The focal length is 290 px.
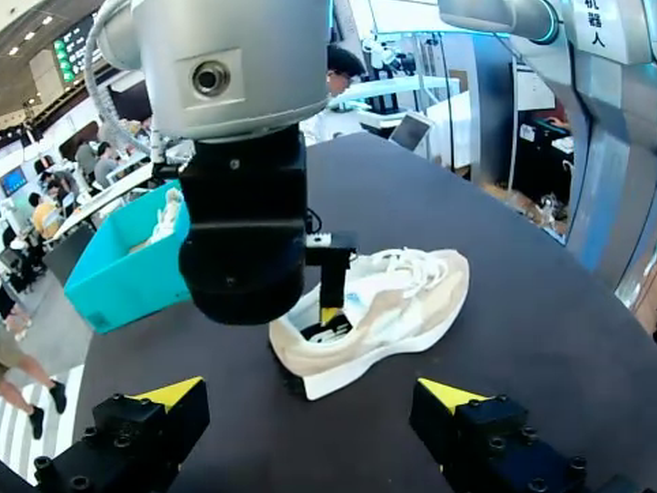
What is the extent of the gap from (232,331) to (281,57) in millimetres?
414

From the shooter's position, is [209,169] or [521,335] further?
[521,335]

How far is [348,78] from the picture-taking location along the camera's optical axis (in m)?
1.20

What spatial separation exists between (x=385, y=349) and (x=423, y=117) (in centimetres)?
131.6

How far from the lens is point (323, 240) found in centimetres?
21.5

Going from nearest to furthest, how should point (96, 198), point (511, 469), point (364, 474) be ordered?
point (511, 469)
point (364, 474)
point (96, 198)

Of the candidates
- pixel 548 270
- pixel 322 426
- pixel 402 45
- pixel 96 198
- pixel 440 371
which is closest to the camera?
pixel 322 426

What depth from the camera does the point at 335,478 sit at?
23.0 cm

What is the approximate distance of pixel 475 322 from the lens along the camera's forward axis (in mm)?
353

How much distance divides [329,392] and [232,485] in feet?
0.55

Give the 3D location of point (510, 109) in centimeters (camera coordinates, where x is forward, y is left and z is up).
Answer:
(157.5, -128.7, 99.6)

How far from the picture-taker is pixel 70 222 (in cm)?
170.8

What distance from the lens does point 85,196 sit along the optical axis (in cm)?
197.7

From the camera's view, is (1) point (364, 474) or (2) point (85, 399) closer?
(1) point (364, 474)

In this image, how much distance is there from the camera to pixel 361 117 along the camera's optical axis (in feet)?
11.15

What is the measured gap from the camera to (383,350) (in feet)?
1.02

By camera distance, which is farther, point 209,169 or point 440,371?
point 440,371

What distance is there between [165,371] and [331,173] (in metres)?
0.67

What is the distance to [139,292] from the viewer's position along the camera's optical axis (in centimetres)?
46.0

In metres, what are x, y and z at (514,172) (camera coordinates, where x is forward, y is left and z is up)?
(1.732, -1.348, 0.567)

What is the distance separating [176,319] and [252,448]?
0.984 feet

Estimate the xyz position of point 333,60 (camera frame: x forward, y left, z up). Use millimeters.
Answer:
(1109, -34, 844)

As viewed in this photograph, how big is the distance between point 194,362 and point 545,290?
1.861ft
